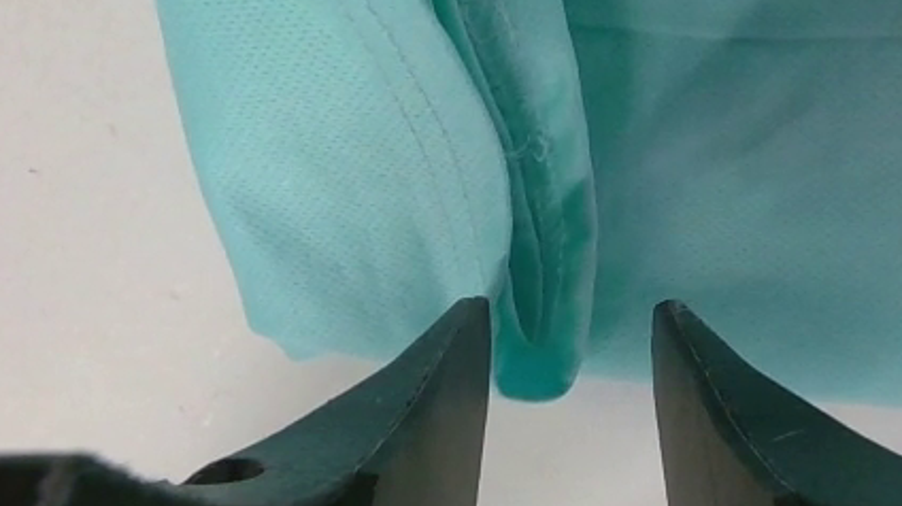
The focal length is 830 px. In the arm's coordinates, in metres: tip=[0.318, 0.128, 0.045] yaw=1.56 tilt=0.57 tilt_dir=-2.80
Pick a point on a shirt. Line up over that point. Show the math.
Shirt: pixel (843, 26)
Where the gripper would land: (580, 276)
Offset right in the picture ≈ 0.045 m
Offset up in the picture ≈ 0.045 m
Picture right, in the arm's axes = (cos(yaw), sin(yaw)) = (cos(1.56), sin(1.56)) = (0.011, 1.000)
Picture up, in the arm's axes = (-sin(yaw), cos(yaw)) = (-1.000, 0.011)
Move = offset right × picture right + offset up × picture up = 0.045 × (0.011, 1.000) + 0.045 × (-1.000, 0.011) = (-0.045, 0.045) m
Target = tip + move = (0.318, 0.128) + (-0.045, 0.045) = (0.273, 0.173) m
Length of the move = √((-0.045)² + 0.045²) = 0.064 m
Lined up before moving (within 0.02 m)? 0.064 ≥ 0.02, so no
